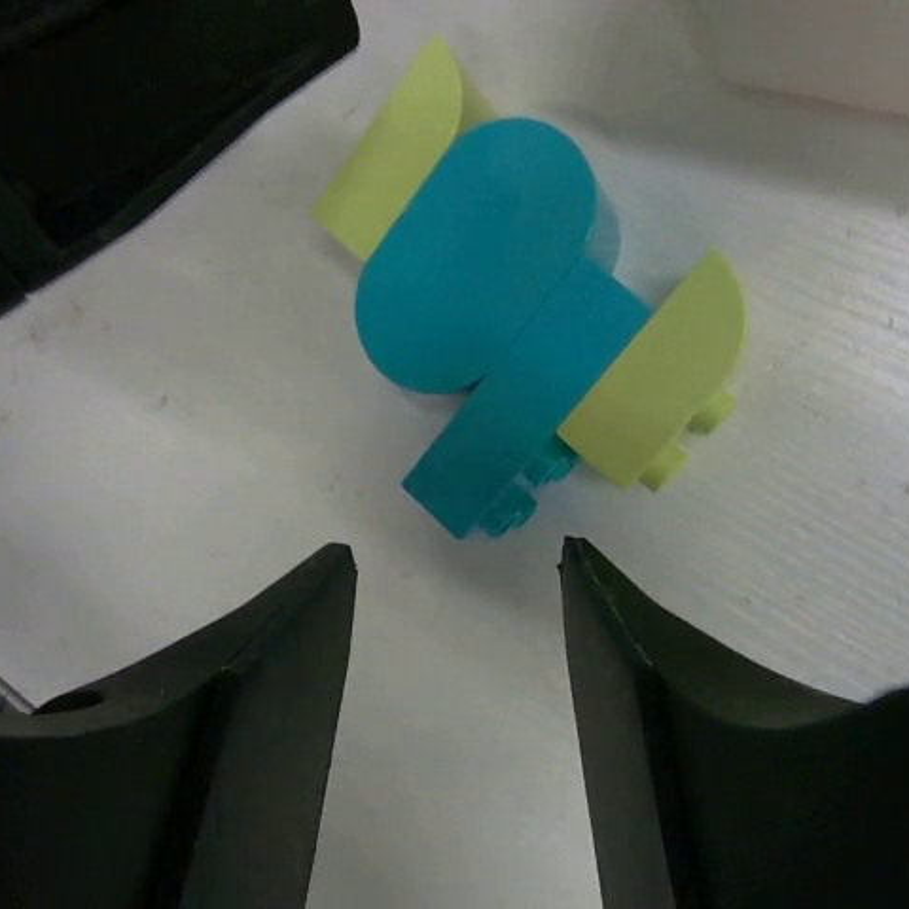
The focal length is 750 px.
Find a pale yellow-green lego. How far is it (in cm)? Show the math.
Pixel: (434, 103)
Edges: (326, 229), (465, 75)
Span in the image = √((465 - 326)² + (229 - 75)²) = 207 px
Actual span ≈ 4.5 cm
Depth = focal length · actual span / span in the image = 750 · 4.5 / 207 = 16.3 cm
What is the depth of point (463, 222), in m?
0.16
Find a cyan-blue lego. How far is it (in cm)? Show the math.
Pixel: (489, 294)
Edges: (383, 242), (586, 391)
Span in the image = √((586 - 383)² + (391 - 242)²) = 252 px
Actual span ≈ 5.6 cm
Depth = focal length · actual span / span in the image = 750 · 5.6 / 252 = 16.7 cm
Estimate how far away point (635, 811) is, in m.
0.08
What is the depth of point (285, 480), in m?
0.21
